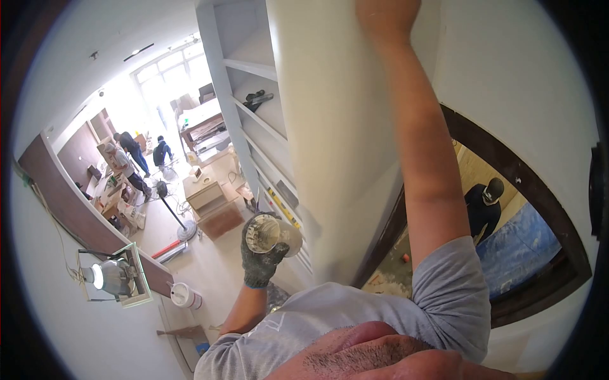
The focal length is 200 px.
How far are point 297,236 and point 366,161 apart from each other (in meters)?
0.220

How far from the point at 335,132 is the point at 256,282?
346mm

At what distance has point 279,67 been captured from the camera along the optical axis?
281 mm

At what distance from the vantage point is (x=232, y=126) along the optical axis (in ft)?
3.860

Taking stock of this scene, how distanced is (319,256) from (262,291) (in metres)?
0.390

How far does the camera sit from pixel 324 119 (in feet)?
1.103

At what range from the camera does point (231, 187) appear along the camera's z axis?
7.904 feet

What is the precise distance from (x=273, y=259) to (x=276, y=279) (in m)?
1.887

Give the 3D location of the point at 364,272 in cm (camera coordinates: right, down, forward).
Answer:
(41.0, 59.4, 131.1)

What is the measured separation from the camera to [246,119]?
1.230 m

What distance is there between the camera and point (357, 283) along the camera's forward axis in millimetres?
1523

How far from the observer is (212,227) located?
221.0cm

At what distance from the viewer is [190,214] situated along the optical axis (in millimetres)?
2485

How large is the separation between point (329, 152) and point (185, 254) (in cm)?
266.4

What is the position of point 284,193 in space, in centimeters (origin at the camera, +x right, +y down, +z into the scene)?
(-14.1, 0.9, 113.6)

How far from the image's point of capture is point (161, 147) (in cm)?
305.0

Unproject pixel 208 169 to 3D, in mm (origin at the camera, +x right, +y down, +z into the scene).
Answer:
(-1168, -261, 2048)

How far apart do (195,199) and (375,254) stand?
6.152ft
